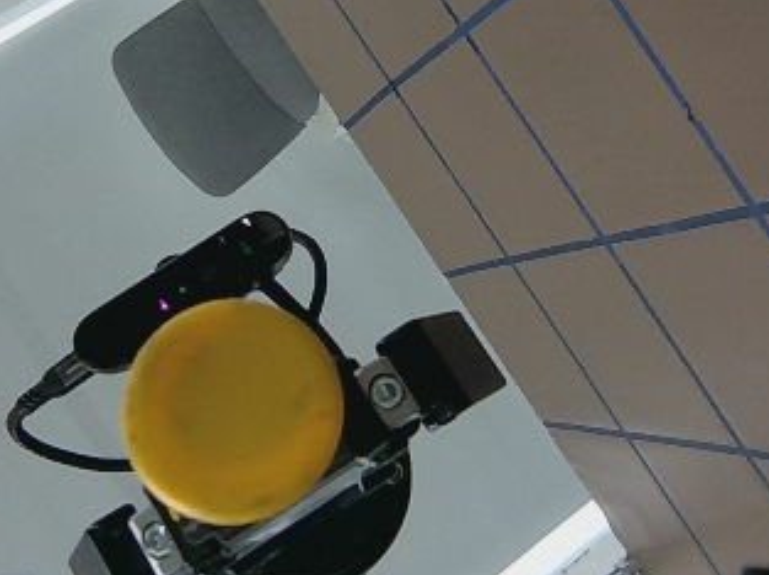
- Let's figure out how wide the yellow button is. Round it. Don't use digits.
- four centimetres
